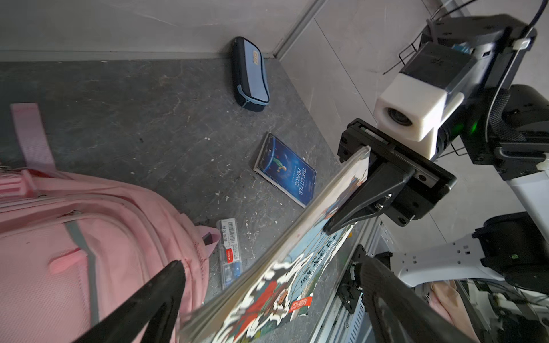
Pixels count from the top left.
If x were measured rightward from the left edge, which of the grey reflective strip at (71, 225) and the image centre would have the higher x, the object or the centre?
the centre
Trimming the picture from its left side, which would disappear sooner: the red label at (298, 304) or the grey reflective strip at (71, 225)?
the grey reflective strip
